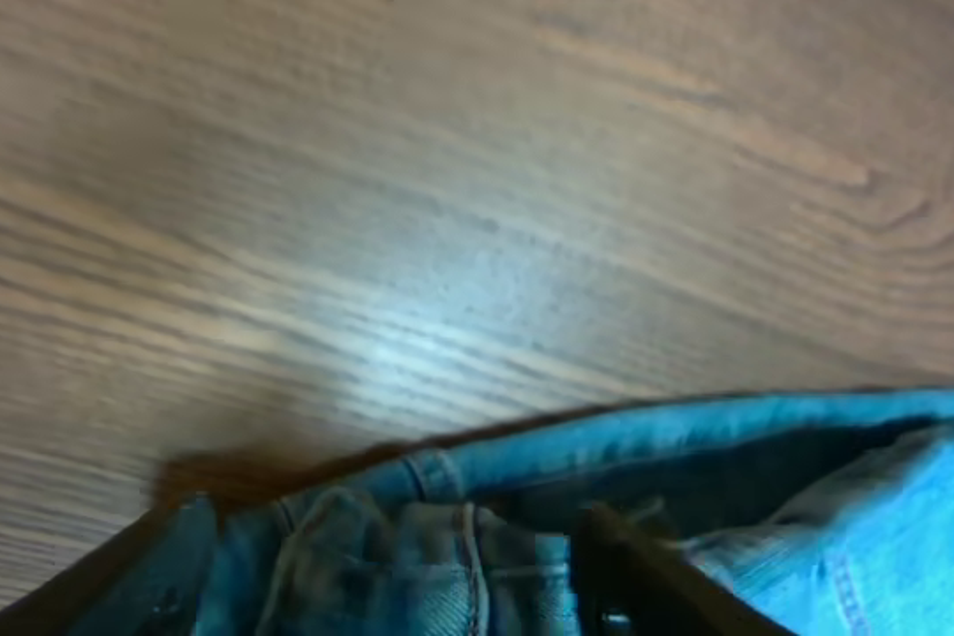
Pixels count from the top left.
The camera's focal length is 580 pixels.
Q: How far away does the light-blue denim jeans seen at (795, 486) sit from the point where this was shot?
A: 23.6 cm
Q: Does the end effector need a leftward or rightward shift to align with the light-blue denim jeans seen at (795, 486)?
A: right
